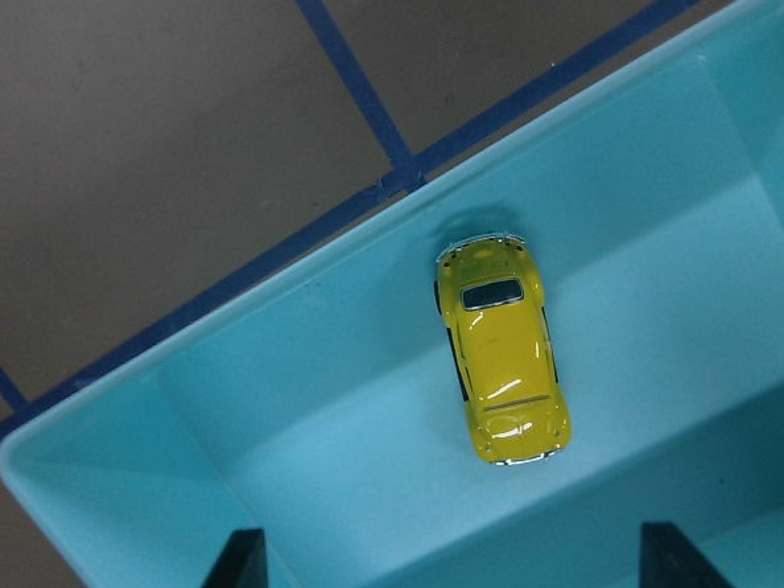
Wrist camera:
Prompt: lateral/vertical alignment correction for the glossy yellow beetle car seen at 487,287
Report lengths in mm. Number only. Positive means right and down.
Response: [23, -59]

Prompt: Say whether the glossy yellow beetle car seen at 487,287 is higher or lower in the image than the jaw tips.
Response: higher

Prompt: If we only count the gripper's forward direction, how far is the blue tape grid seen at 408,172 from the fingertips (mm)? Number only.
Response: 136

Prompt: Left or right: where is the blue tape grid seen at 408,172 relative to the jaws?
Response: left

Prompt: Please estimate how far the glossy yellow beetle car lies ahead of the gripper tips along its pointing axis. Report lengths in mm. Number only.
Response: 106

